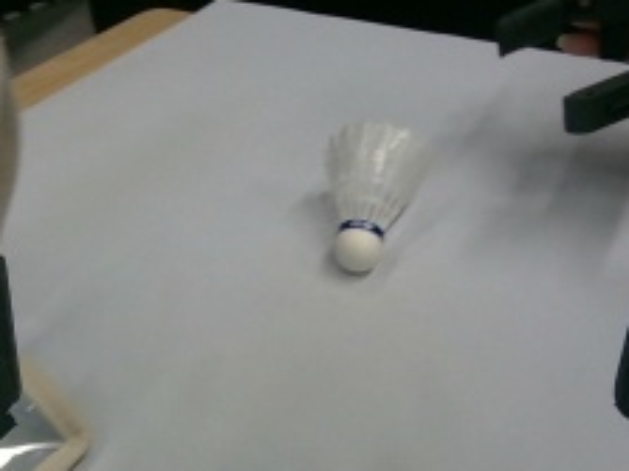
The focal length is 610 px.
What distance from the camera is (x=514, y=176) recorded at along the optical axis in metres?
0.419

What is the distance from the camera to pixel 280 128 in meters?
0.467

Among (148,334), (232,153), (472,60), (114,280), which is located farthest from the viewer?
(472,60)

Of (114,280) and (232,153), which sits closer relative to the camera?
(114,280)

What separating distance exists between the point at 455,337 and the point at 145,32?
49.1 cm

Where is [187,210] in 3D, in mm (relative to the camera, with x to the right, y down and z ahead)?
(-82, -16, 386)

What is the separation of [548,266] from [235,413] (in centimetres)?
19.3

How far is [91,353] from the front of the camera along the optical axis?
0.959 ft

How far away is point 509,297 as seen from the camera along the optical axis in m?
0.330

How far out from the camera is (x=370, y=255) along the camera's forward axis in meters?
0.333

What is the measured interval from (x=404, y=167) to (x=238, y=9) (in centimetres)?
38.8

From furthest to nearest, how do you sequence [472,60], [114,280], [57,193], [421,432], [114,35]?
[114,35] > [472,60] > [57,193] > [114,280] > [421,432]

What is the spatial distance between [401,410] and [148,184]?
23.1 centimetres

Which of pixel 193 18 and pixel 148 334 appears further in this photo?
pixel 193 18

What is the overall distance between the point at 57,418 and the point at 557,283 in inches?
10.28

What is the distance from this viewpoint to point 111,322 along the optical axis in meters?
0.308

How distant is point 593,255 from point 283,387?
19.6 cm

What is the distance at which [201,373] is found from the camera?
0.286 m

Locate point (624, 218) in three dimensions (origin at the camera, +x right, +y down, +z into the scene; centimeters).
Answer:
(18.4, -1.0, 38.4)

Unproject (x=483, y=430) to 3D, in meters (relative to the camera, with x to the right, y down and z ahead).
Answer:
(0.072, 0.084, 0.268)

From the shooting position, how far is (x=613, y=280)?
1.121 ft

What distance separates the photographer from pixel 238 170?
0.421 metres

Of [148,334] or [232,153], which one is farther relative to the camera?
[232,153]
